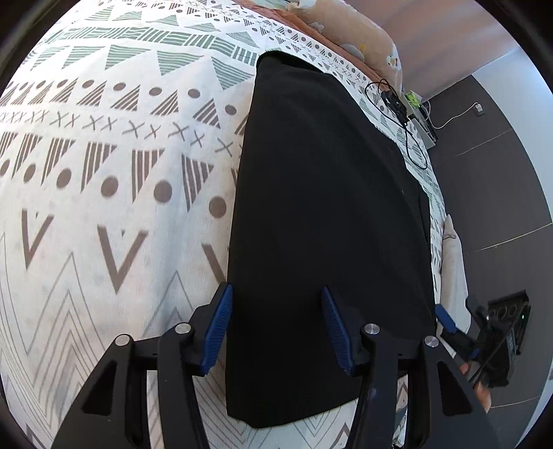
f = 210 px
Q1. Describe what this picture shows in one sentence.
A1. A folded piece of black fabric lies on a white bed cover with grey-green geometric patterns, with blue-tipped black gripper fingers in front and another gripper device at the right.

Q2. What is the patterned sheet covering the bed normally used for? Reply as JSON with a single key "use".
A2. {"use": "covering a bed or mattress"}

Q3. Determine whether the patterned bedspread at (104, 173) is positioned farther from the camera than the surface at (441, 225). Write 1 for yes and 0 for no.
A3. 0

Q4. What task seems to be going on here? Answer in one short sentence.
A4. A piece of clothing seems to be being folded on a bed.

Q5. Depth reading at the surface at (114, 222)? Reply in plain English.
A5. Around 11.0cm.

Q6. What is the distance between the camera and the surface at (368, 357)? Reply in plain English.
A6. Estimated at 6.1cm.

